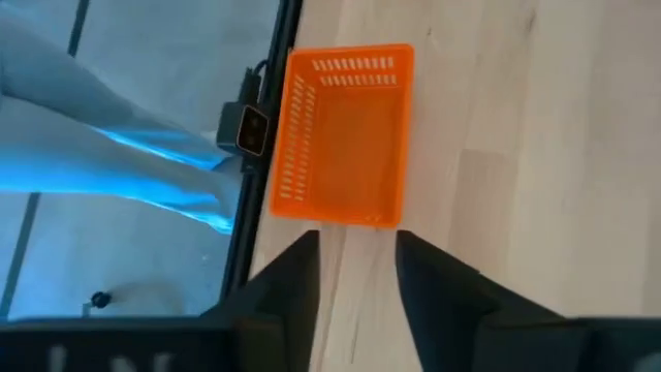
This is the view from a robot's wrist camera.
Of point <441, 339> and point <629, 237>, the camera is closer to point <441, 339>.
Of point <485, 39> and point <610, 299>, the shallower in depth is point <610, 299>.
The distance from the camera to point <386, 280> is 12.2 in.
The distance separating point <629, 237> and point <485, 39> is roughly 8.1 in.
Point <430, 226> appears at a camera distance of 12.0 in.
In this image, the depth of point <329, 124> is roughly 13.5 in.
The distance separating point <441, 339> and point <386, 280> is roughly 9.6 in.
